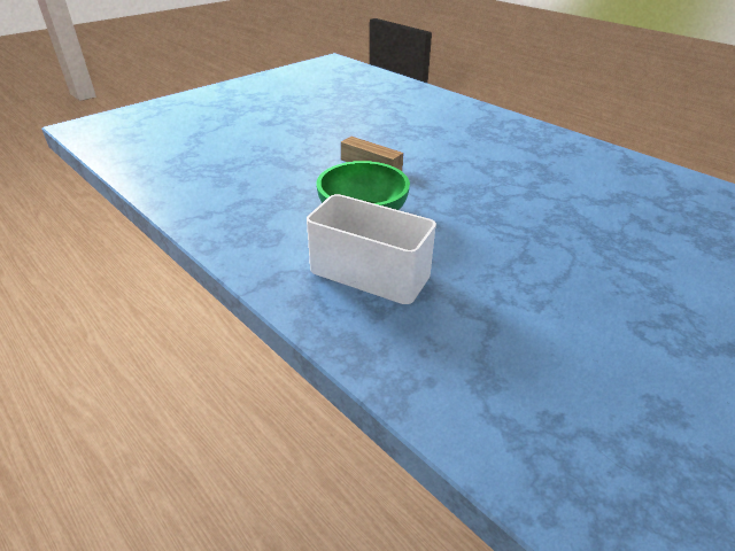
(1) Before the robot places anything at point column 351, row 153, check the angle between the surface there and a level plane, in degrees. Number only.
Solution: 89
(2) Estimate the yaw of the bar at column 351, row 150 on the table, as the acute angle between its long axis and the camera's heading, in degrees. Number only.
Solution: 54
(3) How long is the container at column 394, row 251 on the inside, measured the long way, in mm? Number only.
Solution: 93
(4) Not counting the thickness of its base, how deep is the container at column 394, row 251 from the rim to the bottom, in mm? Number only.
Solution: 50
